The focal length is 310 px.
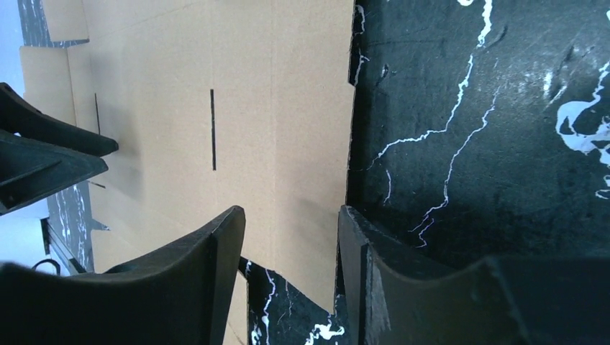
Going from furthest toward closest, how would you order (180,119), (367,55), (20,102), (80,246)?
(80,246), (20,102), (180,119), (367,55)

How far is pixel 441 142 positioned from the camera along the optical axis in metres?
0.13

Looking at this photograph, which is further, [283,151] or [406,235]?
[283,151]

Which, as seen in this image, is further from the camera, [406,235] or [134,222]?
[134,222]

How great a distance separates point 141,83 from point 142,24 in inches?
2.07

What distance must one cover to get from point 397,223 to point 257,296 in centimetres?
13.1

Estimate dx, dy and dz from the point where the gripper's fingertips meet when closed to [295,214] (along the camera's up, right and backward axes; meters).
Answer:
(-0.006, 0.002, -0.039)

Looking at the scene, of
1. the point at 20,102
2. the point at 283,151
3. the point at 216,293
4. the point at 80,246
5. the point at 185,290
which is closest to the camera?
the point at 185,290

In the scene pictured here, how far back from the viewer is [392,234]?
5.87 inches

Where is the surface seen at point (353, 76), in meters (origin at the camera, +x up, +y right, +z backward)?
(0.048, 0.023, -0.151)

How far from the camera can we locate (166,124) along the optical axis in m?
0.28

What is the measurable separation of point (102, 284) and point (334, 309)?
0.493 ft

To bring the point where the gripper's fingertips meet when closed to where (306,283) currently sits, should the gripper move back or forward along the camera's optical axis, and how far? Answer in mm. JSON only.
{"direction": "forward", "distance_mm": 33}

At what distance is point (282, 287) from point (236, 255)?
0.09m

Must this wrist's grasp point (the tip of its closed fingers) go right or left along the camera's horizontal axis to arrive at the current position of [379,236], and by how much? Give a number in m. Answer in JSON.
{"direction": "right", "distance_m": 0.032}

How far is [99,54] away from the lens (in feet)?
1.18

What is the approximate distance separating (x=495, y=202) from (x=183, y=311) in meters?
0.11

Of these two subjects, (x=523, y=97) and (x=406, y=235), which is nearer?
(x=523, y=97)

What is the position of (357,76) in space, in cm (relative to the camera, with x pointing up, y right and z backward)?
(4.8, 2.5, -14.9)

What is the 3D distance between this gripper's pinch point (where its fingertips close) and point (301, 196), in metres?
0.04

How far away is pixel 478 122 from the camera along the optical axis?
11.8cm

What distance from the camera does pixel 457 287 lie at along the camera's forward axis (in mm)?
43

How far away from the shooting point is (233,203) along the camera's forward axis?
228 millimetres

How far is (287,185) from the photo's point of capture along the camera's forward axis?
189mm

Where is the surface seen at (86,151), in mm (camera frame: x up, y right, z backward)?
(28, -246, -347)

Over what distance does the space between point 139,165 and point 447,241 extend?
30.7cm

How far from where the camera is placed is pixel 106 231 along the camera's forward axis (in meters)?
0.43
